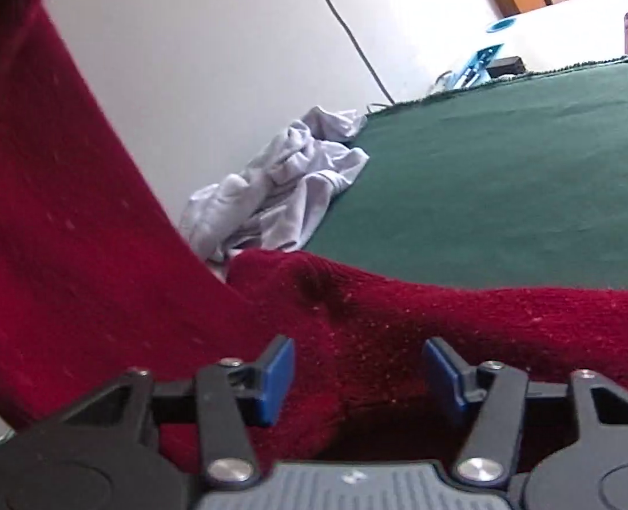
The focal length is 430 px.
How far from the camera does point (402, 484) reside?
5.8 cm

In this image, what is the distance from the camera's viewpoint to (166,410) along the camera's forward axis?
0.313 feet

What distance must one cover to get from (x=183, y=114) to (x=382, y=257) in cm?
42.9

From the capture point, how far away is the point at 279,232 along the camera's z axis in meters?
0.386

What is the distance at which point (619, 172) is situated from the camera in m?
0.200

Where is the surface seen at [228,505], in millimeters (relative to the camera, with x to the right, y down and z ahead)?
(-13, 36, 54)

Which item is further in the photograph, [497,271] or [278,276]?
[278,276]

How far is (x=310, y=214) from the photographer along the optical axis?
15.27 inches

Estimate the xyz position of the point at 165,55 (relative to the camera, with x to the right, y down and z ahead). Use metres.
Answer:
(-0.225, -0.290, 0.559)

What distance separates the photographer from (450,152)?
1.094 ft

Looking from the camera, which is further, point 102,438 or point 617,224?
point 617,224

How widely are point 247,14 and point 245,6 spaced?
1.7 centimetres

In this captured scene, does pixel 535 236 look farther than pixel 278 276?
No

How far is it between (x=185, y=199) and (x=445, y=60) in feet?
2.361

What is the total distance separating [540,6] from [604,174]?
1.422 meters

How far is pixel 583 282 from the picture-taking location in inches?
6.80

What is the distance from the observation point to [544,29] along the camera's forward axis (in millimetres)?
773

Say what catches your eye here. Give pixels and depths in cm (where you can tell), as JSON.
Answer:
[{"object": "long band", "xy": [2, 183]}, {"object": "green-covered table", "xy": [573, 183], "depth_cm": 22.1}, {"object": "dark red knitted sweater", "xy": [545, 337], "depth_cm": 13.1}]
